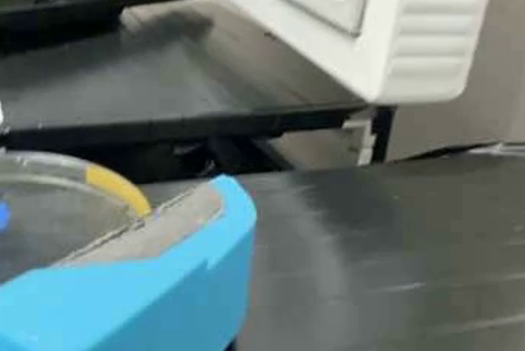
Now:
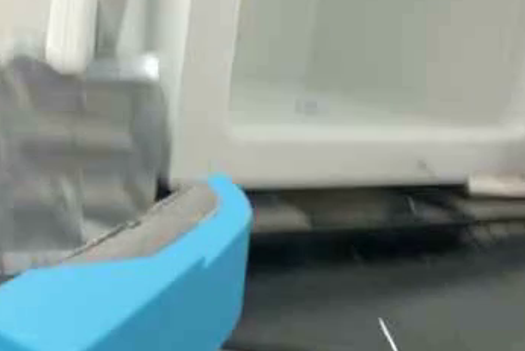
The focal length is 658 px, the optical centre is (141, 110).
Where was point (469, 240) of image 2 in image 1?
[115, 24]
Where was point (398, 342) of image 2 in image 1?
[7, 109]
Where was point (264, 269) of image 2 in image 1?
out of view
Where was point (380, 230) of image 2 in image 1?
[12, 18]
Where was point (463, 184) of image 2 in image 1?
out of view
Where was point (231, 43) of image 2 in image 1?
out of view
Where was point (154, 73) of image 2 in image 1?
out of view
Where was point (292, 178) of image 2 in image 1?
out of view
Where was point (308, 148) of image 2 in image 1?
out of view
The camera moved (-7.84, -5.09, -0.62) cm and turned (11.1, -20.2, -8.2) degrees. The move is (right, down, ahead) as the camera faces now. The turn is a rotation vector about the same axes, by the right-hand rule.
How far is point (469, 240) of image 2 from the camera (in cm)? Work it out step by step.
In image 1: (115, 24)
Lens distortion: small
With the camera's turn undone = (115, 24) rotated by (-11.1, 20.2, 8.2) degrees = (357, 166)
Parallax in x = 357 − 469 = -112 px
Pixels from centre = 357 − 141 = 216 px
Depth = (focal length × move right − pixels from centre × move ahead) ÷ parallax = (658 × (-7.84) − 216 × (-0.62)) ÷ (-112) = (-5158.72 − (-133.92)) ÷ (-112) = -5024.8 ÷ (-112) = 44.9 cm
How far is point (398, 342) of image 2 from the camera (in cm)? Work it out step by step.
In image 1: (7, 109)
Lens distortion: small
With the camera's turn undone = (7, 109) rotated by (-11.1, 20.2, 8.2) degrees = (233, 236)
Parallax in x = 233 − 398 = -165 px
Pixels from centre = 233 − 141 = 92 px
Depth = (focal length × move right − pixels from centre × move ahead) ÷ parallax = (658 × (-7.84) − 92 × (-0.62)) ÷ (-165) = (-5158.72 − (-57.04)) ÷ (-165) = -5101.68 ÷ (-165) = 30.9 cm
